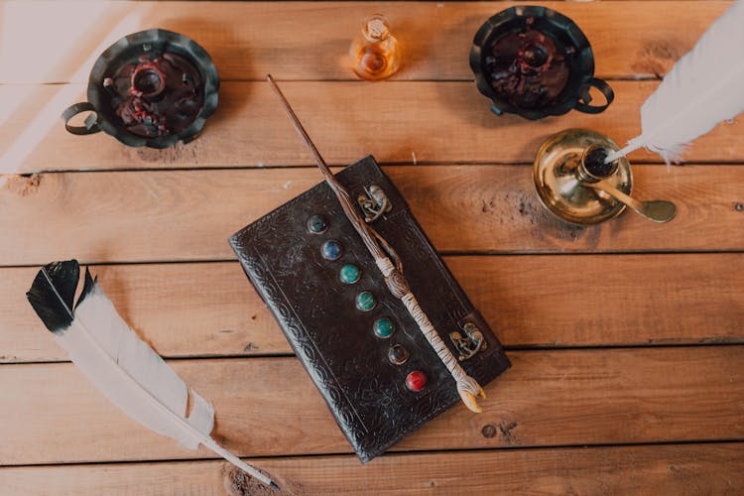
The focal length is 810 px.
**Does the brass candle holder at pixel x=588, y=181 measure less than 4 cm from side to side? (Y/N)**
N.

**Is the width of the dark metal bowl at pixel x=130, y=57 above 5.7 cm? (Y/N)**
Y.

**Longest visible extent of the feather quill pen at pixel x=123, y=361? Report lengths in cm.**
I'd say 30.1 cm.

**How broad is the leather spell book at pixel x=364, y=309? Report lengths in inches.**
Probably around 6.3 in.

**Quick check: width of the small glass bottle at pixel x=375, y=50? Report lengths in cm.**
Around 4.9 cm across.

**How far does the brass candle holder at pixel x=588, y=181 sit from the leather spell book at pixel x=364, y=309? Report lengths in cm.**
Estimated: 24.7 cm.

